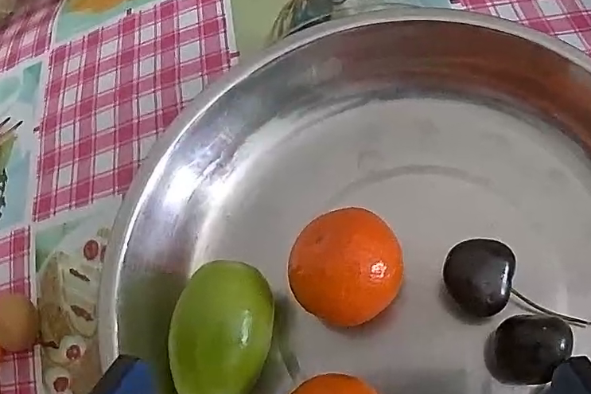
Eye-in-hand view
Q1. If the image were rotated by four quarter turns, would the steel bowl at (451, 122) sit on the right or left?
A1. right

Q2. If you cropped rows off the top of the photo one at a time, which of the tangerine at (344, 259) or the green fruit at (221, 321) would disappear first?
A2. the tangerine

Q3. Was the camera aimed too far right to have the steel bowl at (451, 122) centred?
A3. no

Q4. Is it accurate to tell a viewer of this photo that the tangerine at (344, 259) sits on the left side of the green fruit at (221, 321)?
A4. no

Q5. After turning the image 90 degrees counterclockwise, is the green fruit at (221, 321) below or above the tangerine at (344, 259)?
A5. below

